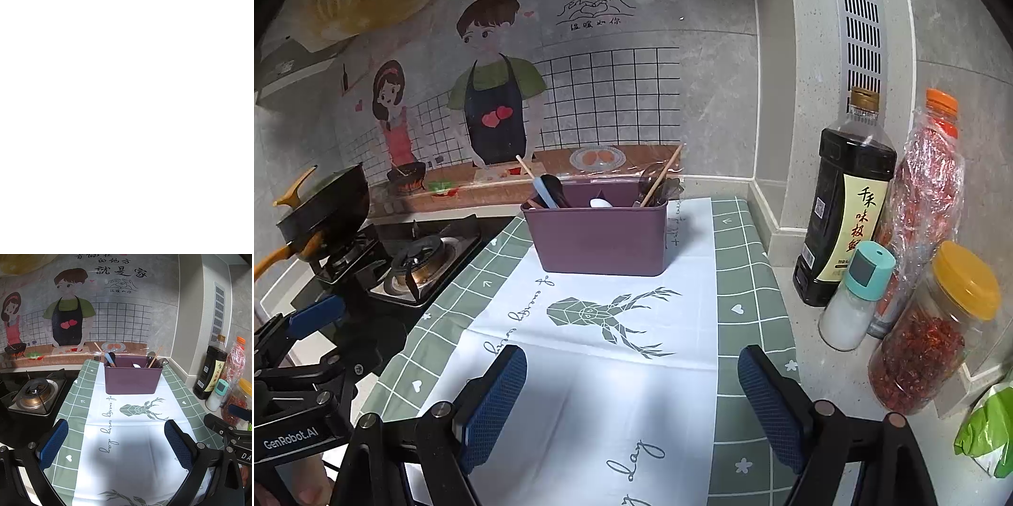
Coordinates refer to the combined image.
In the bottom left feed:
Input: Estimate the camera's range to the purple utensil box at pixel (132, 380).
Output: approximately 38.5 cm
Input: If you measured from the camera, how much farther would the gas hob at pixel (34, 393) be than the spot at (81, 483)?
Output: approximately 15.6 cm
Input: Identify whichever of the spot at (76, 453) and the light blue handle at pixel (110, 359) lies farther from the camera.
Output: the light blue handle at pixel (110, 359)
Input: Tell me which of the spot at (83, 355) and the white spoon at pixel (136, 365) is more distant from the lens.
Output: the spot at (83, 355)
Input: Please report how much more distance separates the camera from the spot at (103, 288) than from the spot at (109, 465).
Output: approximately 21.6 cm
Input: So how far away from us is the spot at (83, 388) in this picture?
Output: approximately 40.7 cm
